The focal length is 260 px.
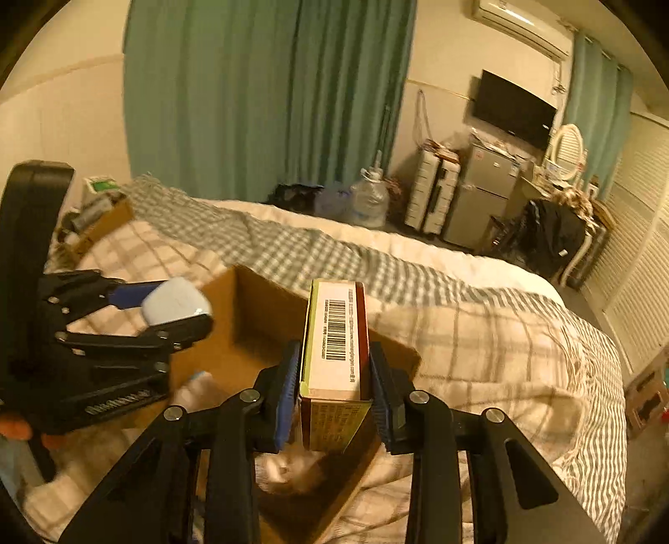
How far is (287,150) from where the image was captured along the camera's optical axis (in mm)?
2064

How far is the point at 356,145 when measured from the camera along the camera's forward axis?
1995 mm

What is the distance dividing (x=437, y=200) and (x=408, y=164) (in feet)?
1.673

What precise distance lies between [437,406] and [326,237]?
1.462ft

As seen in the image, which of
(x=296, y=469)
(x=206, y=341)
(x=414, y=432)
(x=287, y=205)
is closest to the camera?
(x=414, y=432)

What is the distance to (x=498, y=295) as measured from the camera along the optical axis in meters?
0.351

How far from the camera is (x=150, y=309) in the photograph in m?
0.149

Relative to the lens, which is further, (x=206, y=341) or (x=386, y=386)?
(x=206, y=341)

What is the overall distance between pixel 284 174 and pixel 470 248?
1.738m

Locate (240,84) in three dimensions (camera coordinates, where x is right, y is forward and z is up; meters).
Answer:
(-0.563, 1.134, 1.175)

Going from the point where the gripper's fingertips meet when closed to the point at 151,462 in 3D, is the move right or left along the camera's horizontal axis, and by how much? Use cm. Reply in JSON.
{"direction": "left", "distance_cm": 5.3}

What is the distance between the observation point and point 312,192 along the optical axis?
7.083ft

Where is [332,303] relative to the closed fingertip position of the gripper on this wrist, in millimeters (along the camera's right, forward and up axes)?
(-2, 1, 25)

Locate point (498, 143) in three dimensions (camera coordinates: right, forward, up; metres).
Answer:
(1.323, 1.549, 1.109)

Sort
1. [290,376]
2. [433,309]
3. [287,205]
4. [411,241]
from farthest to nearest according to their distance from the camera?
[287,205]
[411,241]
[433,309]
[290,376]

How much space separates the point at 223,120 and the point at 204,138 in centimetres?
19.1

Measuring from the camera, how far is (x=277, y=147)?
193.9 cm

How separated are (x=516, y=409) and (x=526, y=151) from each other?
7.461 ft

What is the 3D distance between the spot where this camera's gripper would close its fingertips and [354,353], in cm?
2.1

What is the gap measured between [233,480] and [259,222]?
0.497 metres

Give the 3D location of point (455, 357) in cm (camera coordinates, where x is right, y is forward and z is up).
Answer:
(14.2, 27.0, -9.0)

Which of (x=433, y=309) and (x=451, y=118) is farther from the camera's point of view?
(x=451, y=118)

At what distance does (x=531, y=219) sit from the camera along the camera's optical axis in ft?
3.160

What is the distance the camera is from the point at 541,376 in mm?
211

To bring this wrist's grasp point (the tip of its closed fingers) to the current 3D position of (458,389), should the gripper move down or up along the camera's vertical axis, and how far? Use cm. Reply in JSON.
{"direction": "down", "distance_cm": 8.4}

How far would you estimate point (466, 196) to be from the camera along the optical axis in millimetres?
1604
